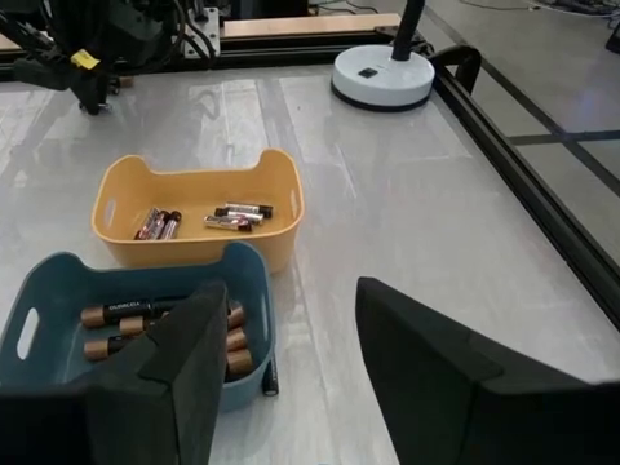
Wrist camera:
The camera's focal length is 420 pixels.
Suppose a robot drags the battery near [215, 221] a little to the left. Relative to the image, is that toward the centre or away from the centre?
Away from the centre.

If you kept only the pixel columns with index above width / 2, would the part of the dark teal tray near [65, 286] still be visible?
No.

